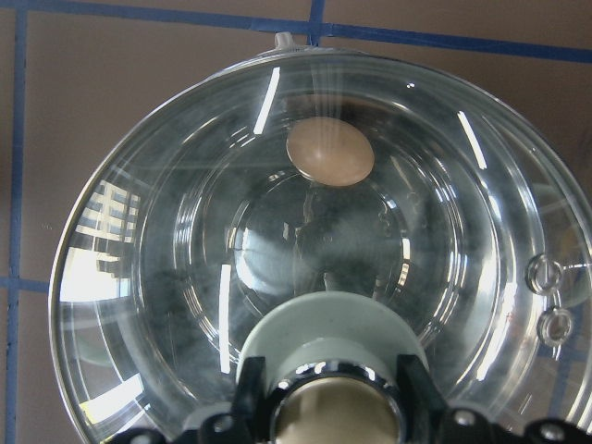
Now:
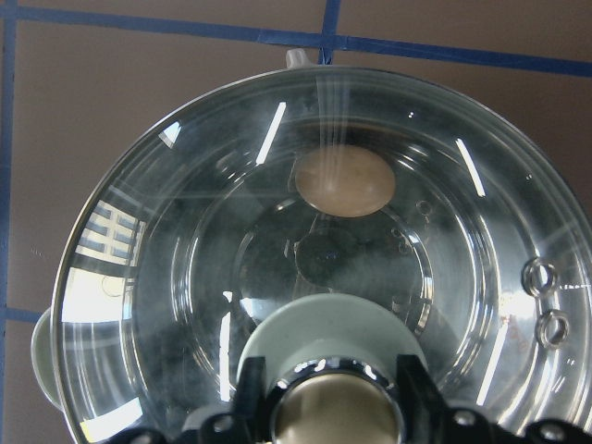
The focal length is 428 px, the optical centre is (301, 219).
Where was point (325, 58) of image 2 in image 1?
[312, 43]
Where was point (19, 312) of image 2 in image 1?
[32, 282]
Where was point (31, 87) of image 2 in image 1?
[42, 73]
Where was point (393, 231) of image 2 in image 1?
[375, 199]
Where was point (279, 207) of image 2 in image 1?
[271, 178]
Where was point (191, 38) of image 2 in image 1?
[189, 26]
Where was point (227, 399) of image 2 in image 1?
[225, 350]
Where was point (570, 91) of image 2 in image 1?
[536, 72]
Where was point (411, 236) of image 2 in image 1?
[390, 203]
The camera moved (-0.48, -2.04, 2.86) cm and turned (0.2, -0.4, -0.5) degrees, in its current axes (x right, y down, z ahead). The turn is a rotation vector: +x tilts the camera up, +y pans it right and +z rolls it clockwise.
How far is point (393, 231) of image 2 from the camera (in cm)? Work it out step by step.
Same point in image 1: (375, 199)
Lens distortion: small
With the camera's turn undone = (375, 199) rotated by (-0.2, 0.4, 0.5) degrees = (378, 201)
Parallax in y = 201 − 231 = -30 px
Pixels from centre = 201 − 219 = -18 px
Depth = (focal length × move down − pixels from centre × move ahead) / parallax = (428 × (-2.04) − (-18) × 2.86) / (-30) = (-873.12 − (-51.48)) / (-30) = -821.64 / (-30) = 27.4 cm
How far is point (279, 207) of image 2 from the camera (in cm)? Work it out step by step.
Same point in image 1: (271, 178)
Lens distortion: small
With the camera's turn undone = (271, 178) rotated by (-0.2, 0.4, 0.5) degrees = (274, 179)
Parallax in y = 179 − 207 = -28 px
Pixels from centre = 179 − 219 = -40 px
Depth = (focal length × move down − pixels from centre × move ahead) / parallax = (428 × (-2.04) − (-40) × 2.86) / (-28) = (-873.12 − (-114.4)) / (-28) = -758.72 / (-28) = 27.1 cm
